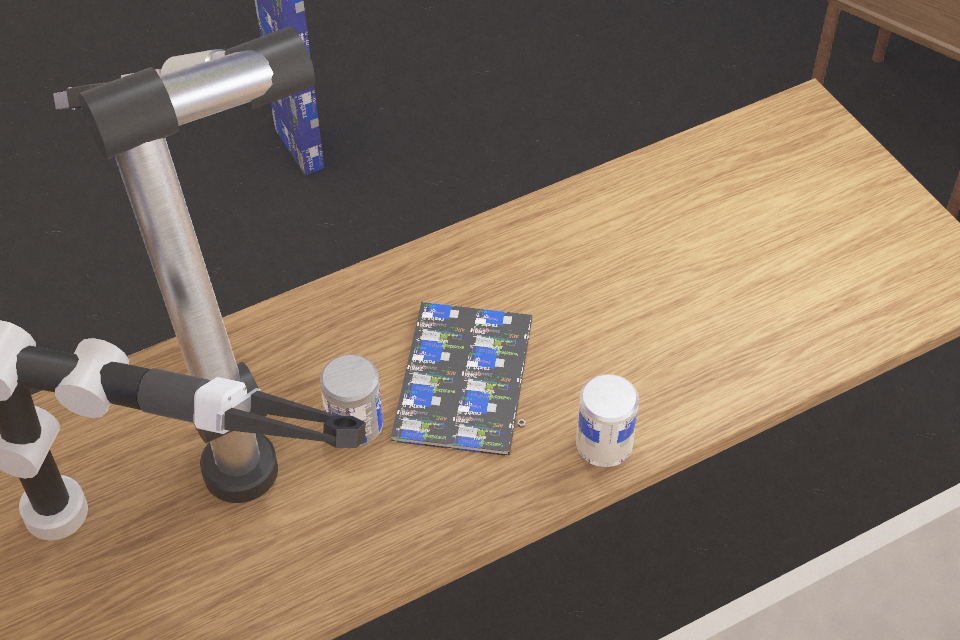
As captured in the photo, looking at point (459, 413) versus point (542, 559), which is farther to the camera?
point (542, 559)

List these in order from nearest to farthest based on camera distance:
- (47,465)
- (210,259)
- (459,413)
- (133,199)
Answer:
(133,199), (47,465), (459,413), (210,259)

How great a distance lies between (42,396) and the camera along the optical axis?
6.525 feet

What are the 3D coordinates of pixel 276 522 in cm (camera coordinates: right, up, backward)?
(-25.6, -25.5, -186.6)

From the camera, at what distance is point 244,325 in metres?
2.062

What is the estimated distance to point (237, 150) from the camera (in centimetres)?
350.5

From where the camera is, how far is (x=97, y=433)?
1951mm

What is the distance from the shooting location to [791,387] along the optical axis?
199.1 centimetres

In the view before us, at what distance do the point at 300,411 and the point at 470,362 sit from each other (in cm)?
45.5

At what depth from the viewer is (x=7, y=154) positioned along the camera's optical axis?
3501mm

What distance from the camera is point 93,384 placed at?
160.6 centimetres

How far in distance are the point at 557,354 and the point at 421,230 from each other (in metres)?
1.362

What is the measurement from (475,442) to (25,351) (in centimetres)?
59.5

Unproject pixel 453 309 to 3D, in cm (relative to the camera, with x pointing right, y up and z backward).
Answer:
(-3.7, 1.5, -206.4)

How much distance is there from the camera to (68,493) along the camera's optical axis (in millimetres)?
1854

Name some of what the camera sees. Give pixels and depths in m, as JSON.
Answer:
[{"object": "can", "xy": [353, 392], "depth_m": 1.855}, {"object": "book", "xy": [463, 379], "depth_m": 1.989}]

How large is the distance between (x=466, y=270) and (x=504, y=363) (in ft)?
0.597

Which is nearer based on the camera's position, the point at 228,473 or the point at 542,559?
the point at 228,473
